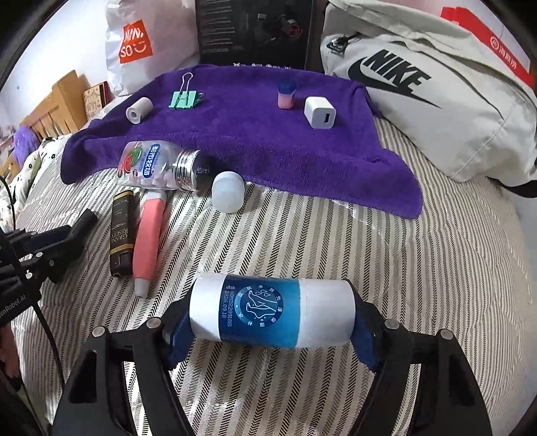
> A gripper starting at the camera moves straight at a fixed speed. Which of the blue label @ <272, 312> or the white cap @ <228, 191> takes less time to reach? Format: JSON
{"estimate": "the blue label"}
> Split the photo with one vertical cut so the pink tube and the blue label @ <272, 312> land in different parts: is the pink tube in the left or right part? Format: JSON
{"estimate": "left"}
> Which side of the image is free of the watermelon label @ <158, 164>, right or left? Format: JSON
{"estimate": "right"}
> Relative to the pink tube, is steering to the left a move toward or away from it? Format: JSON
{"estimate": "toward"}
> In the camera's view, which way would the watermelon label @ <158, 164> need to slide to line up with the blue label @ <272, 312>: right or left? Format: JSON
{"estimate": "right"}
